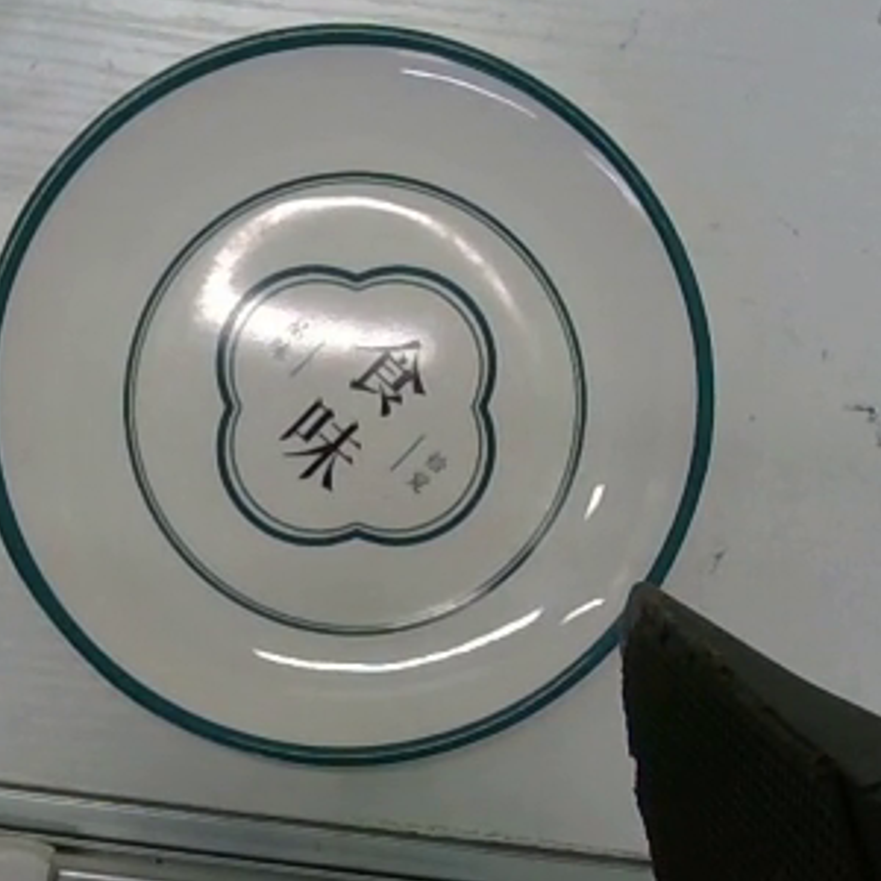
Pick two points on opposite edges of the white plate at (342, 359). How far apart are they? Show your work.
Real size ≈ 18.5 cm
Opposite edges: (345, 27), (345, 762)
Apparent size = 762 - 27 = 735 px
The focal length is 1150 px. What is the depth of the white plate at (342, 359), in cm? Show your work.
Distance from the camera = focal length × real size / apparent size = 1150 × 18.5 / 735 = 28.9 cm
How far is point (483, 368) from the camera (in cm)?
29.2
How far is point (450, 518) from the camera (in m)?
0.29
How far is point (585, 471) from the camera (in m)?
0.29
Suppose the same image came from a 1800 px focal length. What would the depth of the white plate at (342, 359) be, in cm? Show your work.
Distance from the camera = focal length × real size / apparent size = 1800 × 18.5 / 735 = 45.3 cm
